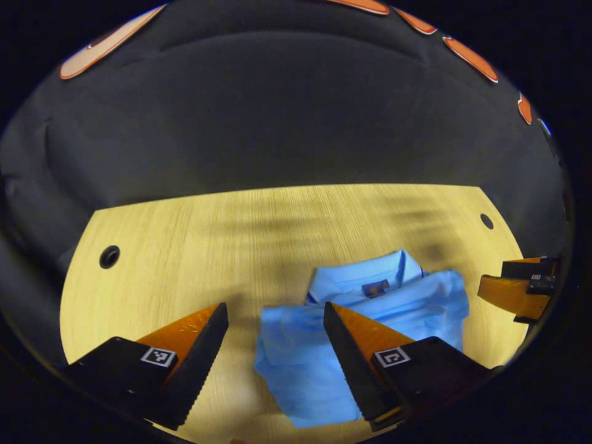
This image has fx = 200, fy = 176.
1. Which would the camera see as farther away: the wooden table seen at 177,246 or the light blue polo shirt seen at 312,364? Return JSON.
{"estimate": "wooden table"}
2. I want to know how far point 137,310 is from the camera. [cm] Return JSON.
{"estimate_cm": 20.4}
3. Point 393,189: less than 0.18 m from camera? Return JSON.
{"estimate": false}
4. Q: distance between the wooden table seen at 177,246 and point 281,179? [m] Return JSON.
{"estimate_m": 0.230}
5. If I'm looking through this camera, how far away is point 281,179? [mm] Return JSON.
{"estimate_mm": 340}
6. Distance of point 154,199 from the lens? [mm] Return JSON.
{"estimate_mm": 312}
